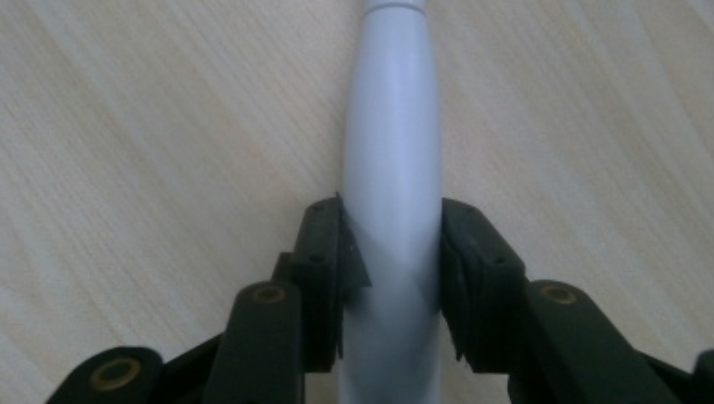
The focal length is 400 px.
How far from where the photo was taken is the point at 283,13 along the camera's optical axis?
0.374 ft

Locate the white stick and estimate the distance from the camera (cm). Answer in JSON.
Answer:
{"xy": [391, 121], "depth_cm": 8.5}

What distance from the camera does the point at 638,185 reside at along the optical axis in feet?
0.397

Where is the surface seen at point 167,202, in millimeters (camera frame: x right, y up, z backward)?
(-54, 0, -112)

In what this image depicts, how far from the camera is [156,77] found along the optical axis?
11.1cm

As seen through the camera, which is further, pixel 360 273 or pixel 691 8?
pixel 691 8

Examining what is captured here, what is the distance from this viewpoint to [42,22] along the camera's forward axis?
0.109 metres

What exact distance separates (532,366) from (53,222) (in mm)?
124

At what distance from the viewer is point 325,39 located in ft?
0.377

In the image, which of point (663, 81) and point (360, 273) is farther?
point (663, 81)

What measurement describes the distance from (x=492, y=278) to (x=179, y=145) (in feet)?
0.295

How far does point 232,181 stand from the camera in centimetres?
11.3

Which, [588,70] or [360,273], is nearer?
[360,273]

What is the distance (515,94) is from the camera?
119 millimetres

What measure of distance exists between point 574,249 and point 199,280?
11.1 centimetres

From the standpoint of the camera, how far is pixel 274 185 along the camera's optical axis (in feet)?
0.373

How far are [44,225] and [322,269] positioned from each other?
0.090m

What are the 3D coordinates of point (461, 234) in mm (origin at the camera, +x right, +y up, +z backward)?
(21, -7, -82)
